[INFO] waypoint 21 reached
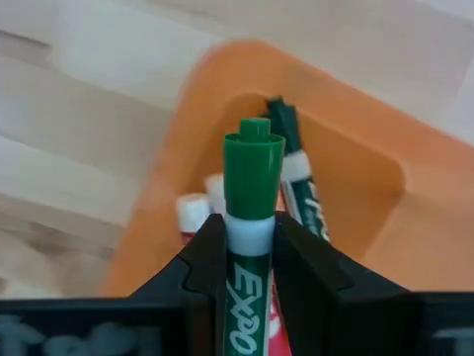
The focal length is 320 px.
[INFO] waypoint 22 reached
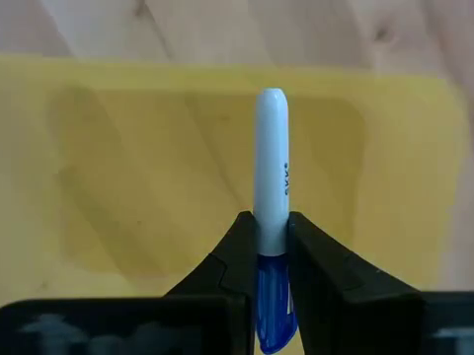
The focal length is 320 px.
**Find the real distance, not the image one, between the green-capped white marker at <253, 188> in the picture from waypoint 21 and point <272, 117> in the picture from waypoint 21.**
0.078 metres

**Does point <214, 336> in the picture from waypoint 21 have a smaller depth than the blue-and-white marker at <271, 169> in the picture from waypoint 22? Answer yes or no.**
yes

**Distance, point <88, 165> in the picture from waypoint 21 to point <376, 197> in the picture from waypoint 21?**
0.162 metres

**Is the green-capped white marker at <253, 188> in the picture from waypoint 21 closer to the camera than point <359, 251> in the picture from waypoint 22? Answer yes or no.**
yes

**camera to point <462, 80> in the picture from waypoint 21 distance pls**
0.167 metres

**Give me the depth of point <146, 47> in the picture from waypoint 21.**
0.168 metres

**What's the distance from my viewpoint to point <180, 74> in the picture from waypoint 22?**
0.166 metres

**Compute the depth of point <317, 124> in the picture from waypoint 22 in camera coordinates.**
0.170 metres

